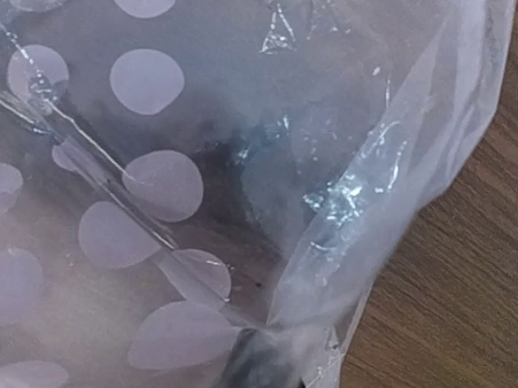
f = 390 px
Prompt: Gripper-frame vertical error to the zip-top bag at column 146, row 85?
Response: 4.6 cm up

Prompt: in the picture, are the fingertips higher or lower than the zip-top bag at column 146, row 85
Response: Lower

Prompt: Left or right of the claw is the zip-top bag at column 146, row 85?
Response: Left

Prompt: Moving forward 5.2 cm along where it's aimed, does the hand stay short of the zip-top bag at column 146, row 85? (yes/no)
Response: Yes

